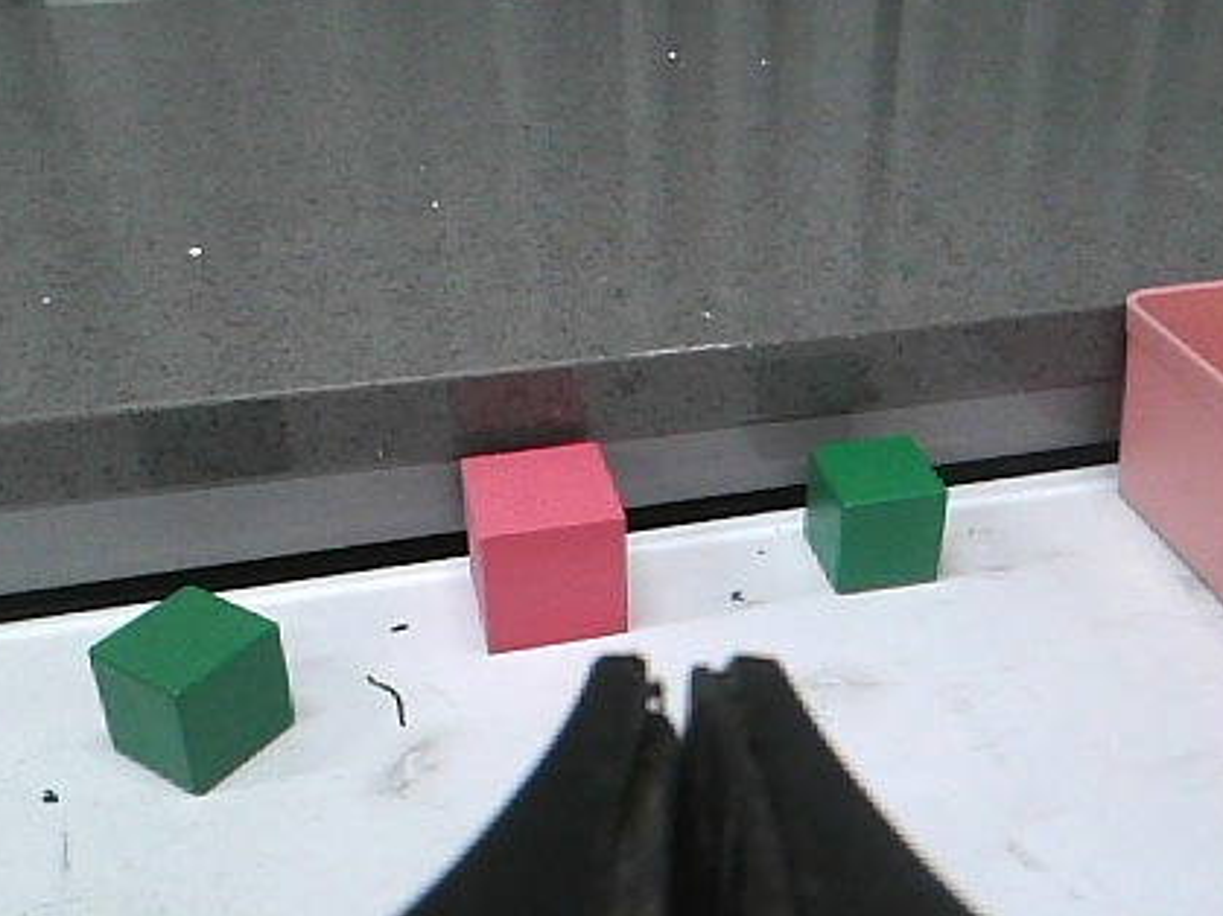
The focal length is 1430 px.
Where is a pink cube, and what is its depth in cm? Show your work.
Pixel: (547, 544)
Endpoints: (535, 452), (560, 640)
Apparent size = sqrt((560 - 535)^2 + (640 - 452)^2) = 190 px
Physical size: about 8.0 cm
Distance from the camera = focal length * physical size / apparent size = 1430 * 8.0 / 190 = 60.2 cm
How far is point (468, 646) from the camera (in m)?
0.60
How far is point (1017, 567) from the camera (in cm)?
64.5
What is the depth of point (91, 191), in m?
0.76
